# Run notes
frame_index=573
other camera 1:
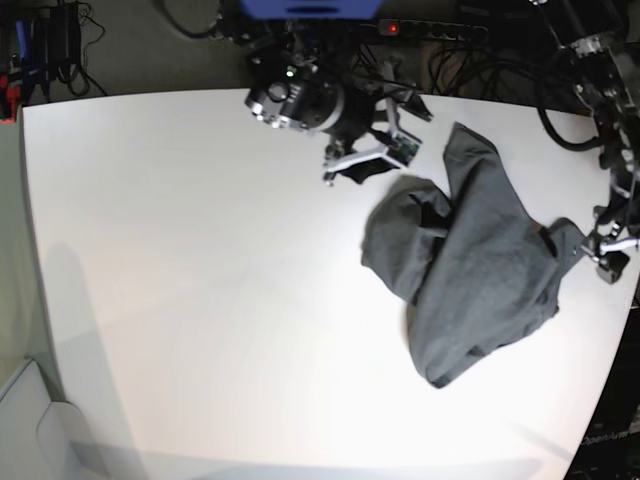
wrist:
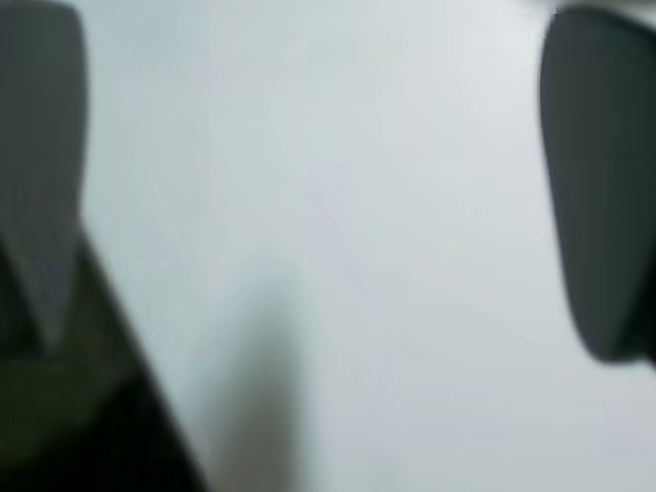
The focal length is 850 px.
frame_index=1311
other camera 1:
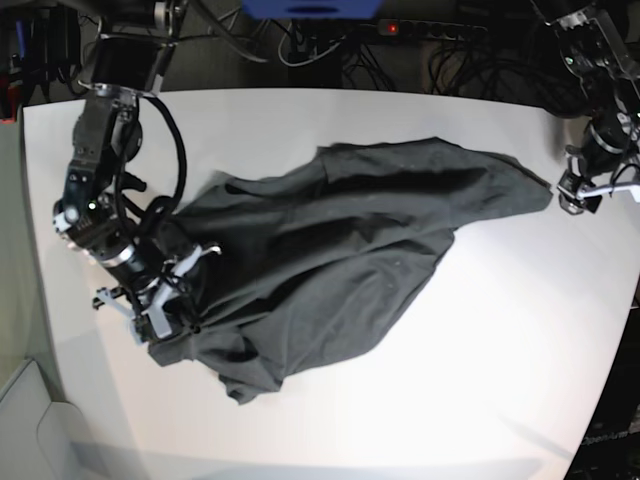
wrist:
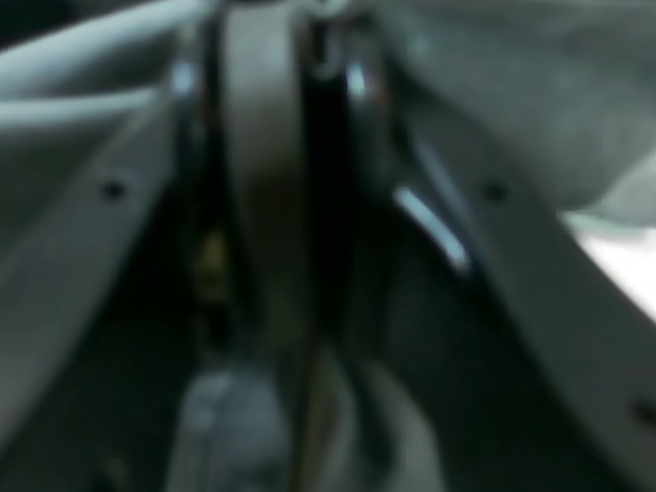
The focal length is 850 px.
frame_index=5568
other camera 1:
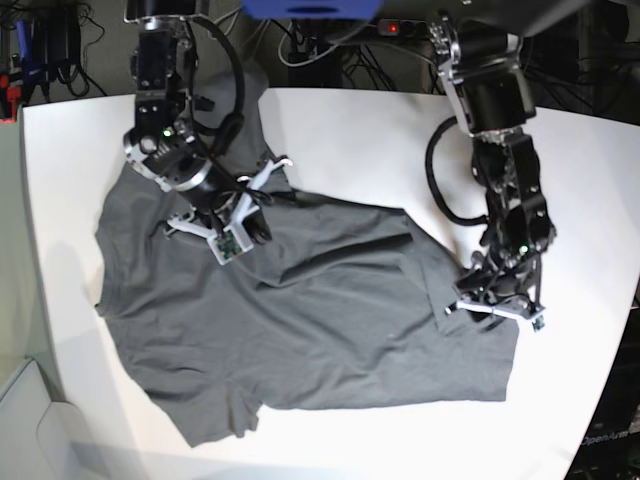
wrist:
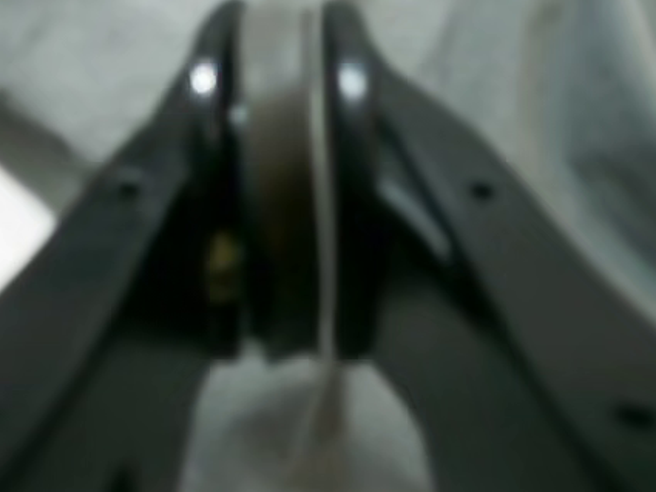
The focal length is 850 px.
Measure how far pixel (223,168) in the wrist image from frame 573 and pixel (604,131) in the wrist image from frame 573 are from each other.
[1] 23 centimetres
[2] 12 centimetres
[2] 12 centimetres
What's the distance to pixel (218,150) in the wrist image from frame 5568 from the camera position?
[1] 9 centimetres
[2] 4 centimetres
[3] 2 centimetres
[1] 9 centimetres
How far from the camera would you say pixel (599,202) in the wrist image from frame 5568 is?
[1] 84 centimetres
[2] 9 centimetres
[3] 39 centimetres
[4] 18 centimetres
[4] 18 centimetres
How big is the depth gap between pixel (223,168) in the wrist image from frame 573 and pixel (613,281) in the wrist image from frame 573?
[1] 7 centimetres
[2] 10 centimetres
[2] 10 centimetres
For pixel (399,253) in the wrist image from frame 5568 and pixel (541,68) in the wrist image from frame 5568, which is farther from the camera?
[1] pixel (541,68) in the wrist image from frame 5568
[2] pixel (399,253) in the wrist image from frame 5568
[1] pixel (541,68) in the wrist image from frame 5568
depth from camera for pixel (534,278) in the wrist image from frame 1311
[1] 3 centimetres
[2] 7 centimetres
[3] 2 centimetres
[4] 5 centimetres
[2] 7 centimetres
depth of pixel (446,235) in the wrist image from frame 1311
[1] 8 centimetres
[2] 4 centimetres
[1] 8 centimetres
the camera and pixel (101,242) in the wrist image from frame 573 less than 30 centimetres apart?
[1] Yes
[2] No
[1] Yes
